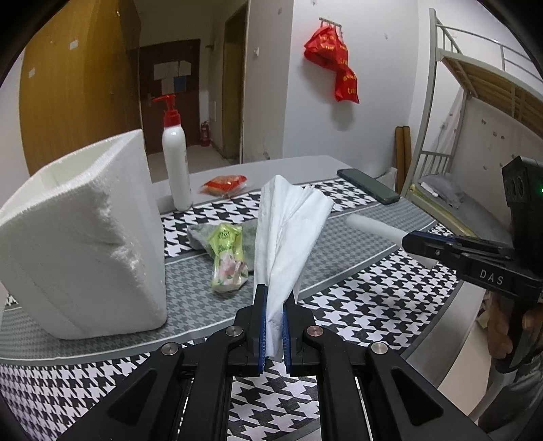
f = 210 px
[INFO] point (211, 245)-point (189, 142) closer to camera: point (211, 245)
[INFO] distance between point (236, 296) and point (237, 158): 2.73 metres
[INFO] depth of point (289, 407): 0.13 metres
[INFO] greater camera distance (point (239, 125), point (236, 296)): point (239, 125)
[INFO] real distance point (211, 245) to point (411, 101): 2.54 metres
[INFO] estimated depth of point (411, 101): 1.55 metres
